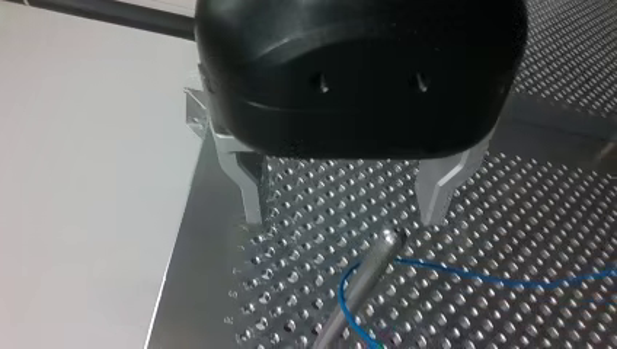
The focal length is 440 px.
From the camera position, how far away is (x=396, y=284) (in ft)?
1.186

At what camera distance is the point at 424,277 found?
0.372m

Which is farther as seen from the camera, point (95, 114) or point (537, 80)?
point (537, 80)

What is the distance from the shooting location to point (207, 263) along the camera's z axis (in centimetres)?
33.5

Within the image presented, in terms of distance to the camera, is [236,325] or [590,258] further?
[590,258]

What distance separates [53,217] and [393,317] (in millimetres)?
283

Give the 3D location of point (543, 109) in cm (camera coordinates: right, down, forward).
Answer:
(30.3, -10.4, 58.4)

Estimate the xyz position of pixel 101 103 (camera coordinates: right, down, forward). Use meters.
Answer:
(-0.216, -0.086, 0.452)

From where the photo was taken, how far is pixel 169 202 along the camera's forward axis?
0.389 meters

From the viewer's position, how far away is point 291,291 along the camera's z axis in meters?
0.336

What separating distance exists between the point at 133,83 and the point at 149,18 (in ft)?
0.448

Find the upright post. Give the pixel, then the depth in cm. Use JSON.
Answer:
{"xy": [368, 268], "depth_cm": 20.9}

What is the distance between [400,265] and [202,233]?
16.6 cm

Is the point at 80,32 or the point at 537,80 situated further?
the point at 537,80

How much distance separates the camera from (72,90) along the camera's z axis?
0.455m

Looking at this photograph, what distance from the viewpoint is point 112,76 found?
0.484 metres

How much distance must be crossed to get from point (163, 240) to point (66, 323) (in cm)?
9.0

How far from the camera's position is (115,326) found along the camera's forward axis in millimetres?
300
